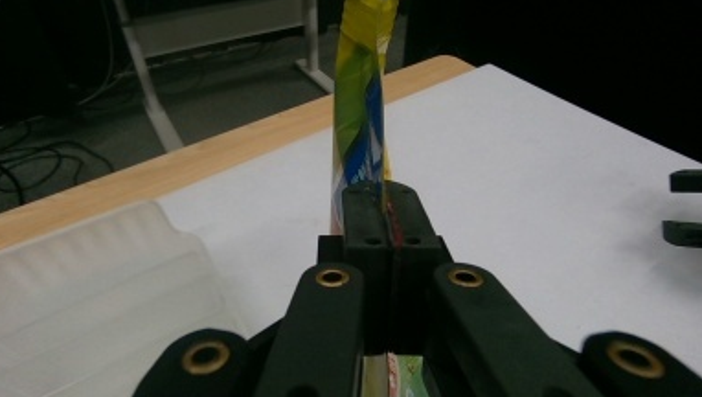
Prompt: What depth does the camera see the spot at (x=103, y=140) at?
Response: Its depth is about 55.9 inches.

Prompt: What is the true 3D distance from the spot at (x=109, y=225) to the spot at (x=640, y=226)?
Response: My estimate is 18.7 inches.

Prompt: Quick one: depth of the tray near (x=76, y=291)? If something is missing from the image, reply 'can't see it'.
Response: About 10.9 inches from the camera.

